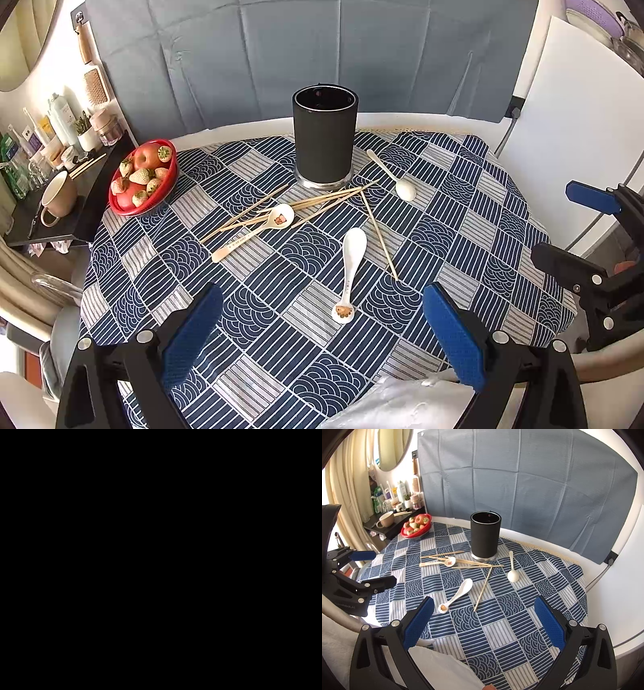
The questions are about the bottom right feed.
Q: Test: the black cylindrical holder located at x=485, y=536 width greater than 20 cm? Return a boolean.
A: false
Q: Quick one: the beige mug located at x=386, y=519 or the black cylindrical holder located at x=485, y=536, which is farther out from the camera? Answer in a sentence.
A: In terms of distance to the camera, between the black cylindrical holder located at x=485, y=536 and the beige mug located at x=386, y=519 the larger belongs to the beige mug.
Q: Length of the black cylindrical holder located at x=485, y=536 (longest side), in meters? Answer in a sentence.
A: The actual length of the black cylindrical holder located at x=485, y=536 is close to 0.190 m.
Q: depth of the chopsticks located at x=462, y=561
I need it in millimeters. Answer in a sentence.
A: The chopsticks located at x=462, y=561 lies at roughly 479 mm from the camera.
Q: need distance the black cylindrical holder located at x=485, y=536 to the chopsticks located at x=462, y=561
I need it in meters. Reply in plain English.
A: Straight-line distance, the black cylindrical holder located at x=485, y=536 to the chopsticks located at x=462, y=561: 0.139 m.
